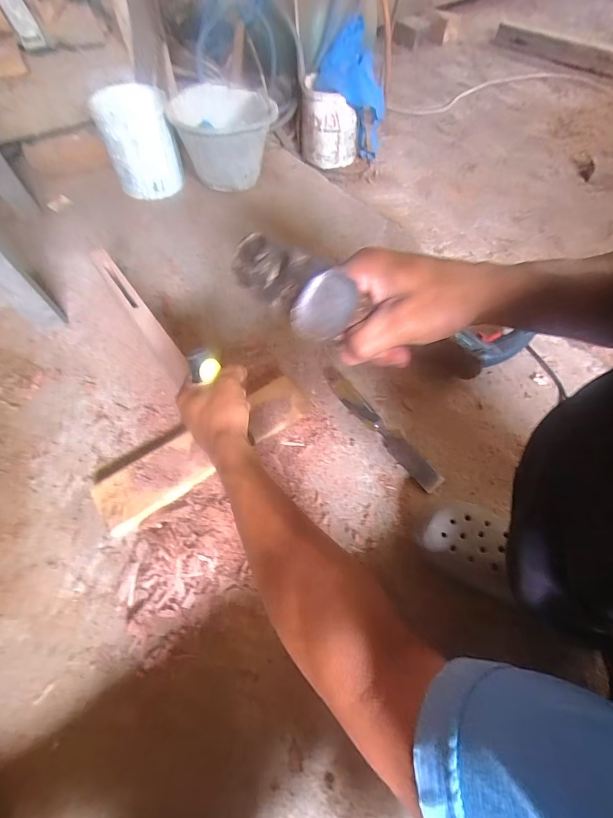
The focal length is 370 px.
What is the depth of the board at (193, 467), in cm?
60.5
